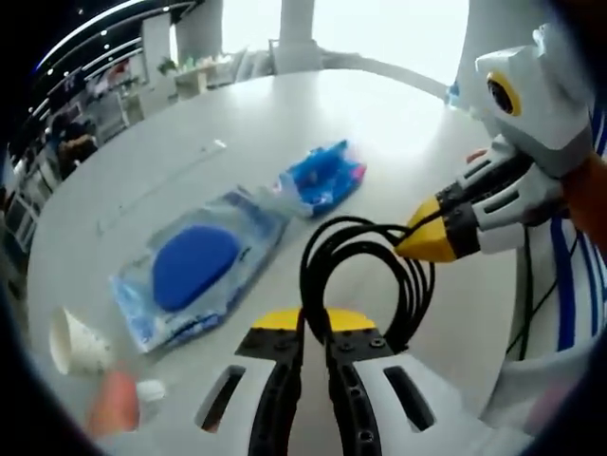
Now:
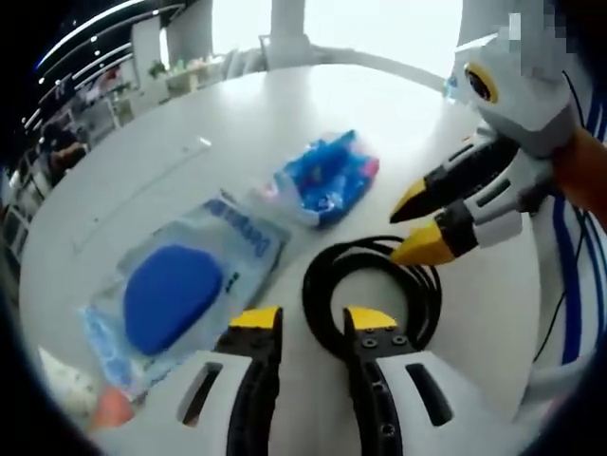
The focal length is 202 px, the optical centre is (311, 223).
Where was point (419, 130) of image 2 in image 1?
[412, 138]
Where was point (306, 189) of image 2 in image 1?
[304, 188]
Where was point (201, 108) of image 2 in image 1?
[214, 110]
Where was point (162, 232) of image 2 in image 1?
[187, 216]
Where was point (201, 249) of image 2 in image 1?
[221, 229]
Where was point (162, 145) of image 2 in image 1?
[180, 144]
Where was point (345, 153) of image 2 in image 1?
[338, 159]
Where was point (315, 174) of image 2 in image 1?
[312, 176]
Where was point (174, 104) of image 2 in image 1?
[187, 104]
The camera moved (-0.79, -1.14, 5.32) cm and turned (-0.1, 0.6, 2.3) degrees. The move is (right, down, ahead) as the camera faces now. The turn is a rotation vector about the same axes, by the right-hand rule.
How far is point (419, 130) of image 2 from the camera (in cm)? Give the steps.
Same point in image 1: (412, 138)
Lens distortion: too large to triangulate
Depth by eye ≈ 37.8 cm
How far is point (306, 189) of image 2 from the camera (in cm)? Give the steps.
Same point in image 1: (304, 188)
Lens distortion: small
Corrected for the turn = (304, 188) rotated by (0.1, -0.6, -2.3) degrees = (300, 188)
Shift in x = 300 - 306 = -6 px, too small to triangulate
Depth by eye ≈ 19.4 cm
